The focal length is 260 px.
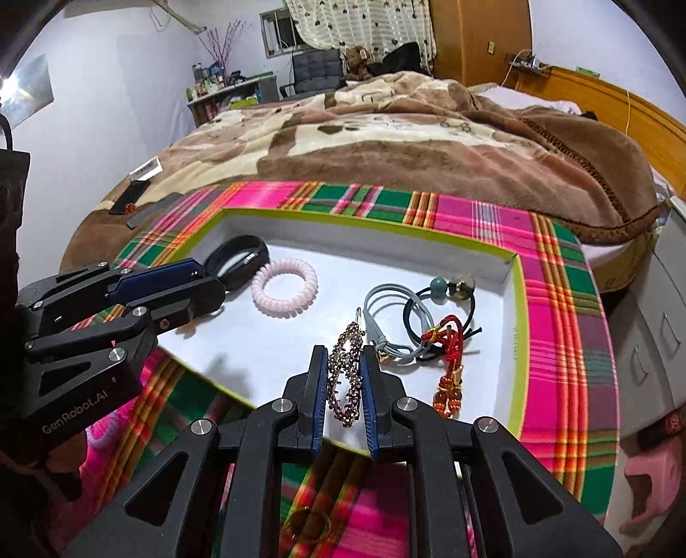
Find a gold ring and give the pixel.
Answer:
(309, 526)

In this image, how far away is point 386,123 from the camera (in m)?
0.665

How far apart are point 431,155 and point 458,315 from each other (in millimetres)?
463

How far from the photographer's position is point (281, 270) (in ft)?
0.713

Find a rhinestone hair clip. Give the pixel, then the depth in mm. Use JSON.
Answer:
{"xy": [346, 377], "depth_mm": 127}

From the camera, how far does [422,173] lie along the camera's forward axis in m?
0.450

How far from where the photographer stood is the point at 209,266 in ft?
0.704

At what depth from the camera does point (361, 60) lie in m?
1.618

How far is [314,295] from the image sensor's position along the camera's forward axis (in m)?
0.198

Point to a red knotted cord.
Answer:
(447, 356)

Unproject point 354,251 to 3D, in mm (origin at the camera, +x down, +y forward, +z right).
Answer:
(-31, 220, 11)

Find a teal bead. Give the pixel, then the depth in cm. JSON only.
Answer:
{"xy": [440, 284], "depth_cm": 17.7}

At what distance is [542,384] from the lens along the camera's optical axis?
12.7 cm

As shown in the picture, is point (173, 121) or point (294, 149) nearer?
point (294, 149)

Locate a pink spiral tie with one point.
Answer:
(285, 287)

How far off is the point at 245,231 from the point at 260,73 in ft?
8.550

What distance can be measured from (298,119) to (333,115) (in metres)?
0.127

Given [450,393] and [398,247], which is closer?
[450,393]

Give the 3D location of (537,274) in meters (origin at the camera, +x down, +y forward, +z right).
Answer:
(-0.012, 0.186, 0.175)

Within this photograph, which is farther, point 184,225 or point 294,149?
point 294,149

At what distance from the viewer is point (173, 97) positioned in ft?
4.786

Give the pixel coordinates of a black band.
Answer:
[236,256]

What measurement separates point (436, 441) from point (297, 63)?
268.0cm
